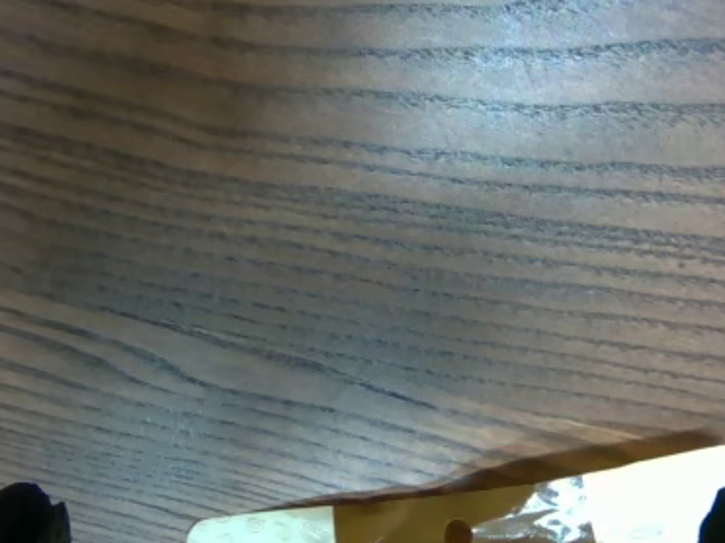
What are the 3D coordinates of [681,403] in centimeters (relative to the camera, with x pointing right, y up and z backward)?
(8.7, -3.6, -17.2)

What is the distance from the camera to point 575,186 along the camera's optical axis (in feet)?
0.495

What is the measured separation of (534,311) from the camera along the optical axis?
161mm

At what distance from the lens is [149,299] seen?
0.512 feet

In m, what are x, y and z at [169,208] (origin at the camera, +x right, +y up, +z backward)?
(-0.045, 0.015, -0.149)

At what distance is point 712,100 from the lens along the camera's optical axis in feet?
0.477

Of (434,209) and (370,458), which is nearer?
(434,209)

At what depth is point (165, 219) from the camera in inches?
5.90

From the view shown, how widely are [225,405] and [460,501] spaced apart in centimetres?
6.9

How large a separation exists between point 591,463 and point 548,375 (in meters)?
0.032

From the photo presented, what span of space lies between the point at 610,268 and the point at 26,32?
144mm

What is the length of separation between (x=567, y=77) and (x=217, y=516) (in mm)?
147

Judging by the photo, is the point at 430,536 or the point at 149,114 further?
the point at 430,536

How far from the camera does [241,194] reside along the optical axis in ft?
0.487

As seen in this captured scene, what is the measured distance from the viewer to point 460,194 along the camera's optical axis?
5.92 inches

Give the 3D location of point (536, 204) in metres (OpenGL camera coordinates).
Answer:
(0.041, 0.016, -0.152)

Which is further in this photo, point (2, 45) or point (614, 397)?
point (614, 397)

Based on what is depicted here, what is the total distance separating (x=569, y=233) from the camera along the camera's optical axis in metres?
0.155

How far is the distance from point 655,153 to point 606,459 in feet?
0.281

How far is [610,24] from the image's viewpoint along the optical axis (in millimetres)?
140

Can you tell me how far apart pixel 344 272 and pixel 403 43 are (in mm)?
54
